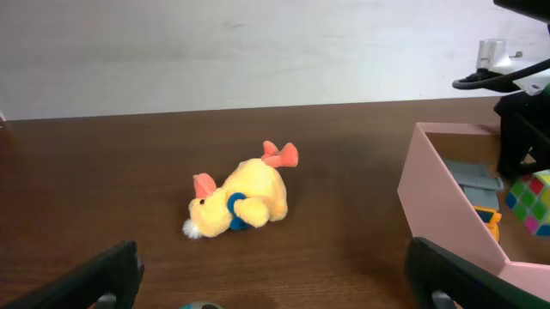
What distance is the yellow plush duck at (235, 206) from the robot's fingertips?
Around 8.1 inches.

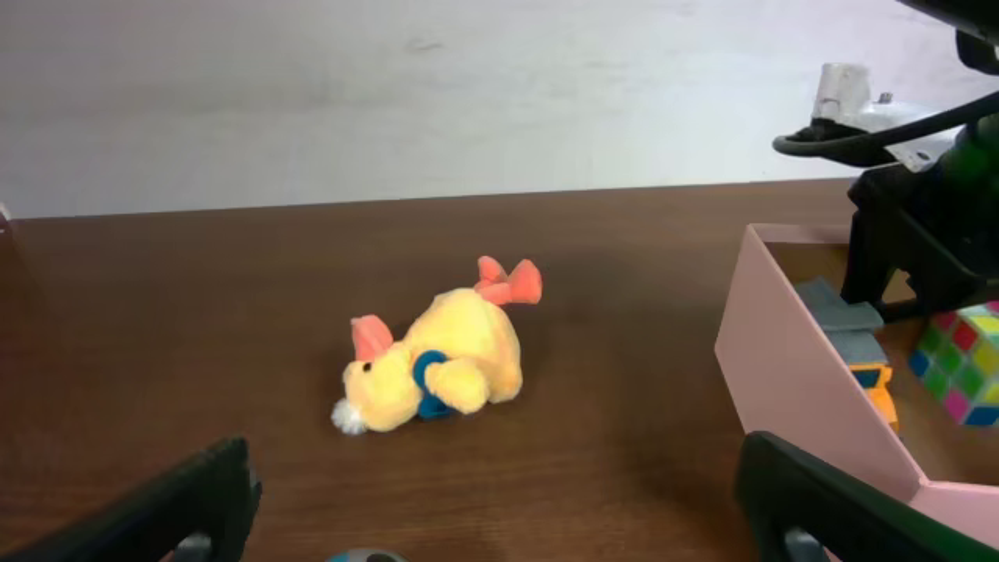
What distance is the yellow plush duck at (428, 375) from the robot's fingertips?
Around 8.1 inches.

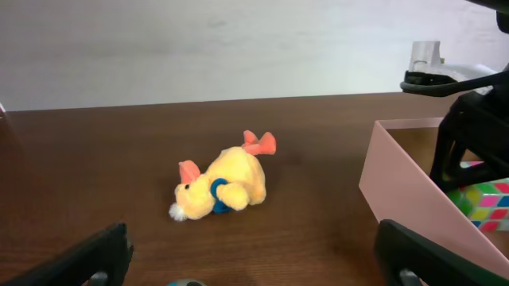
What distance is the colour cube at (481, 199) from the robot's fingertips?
Around 10.4 inches.

